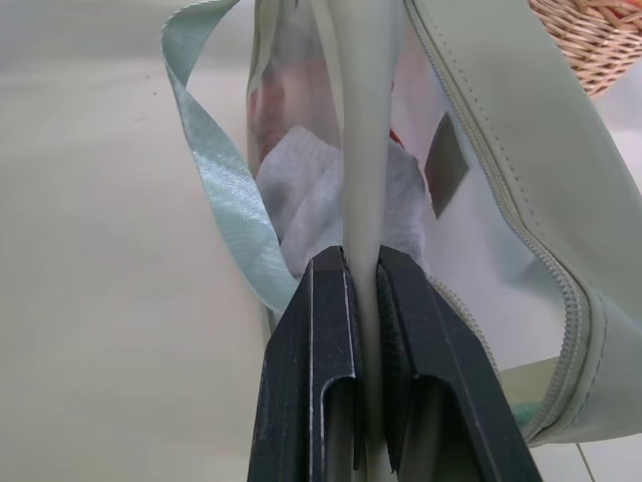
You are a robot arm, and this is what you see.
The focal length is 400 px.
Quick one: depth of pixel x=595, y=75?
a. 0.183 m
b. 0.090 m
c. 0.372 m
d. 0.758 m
c
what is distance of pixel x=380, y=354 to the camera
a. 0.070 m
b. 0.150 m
a
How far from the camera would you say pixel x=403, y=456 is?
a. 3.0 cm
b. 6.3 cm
b
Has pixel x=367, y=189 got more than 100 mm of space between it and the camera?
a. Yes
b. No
b
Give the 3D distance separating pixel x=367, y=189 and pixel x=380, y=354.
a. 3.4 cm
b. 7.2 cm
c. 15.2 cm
a
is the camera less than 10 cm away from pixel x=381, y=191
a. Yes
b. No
a
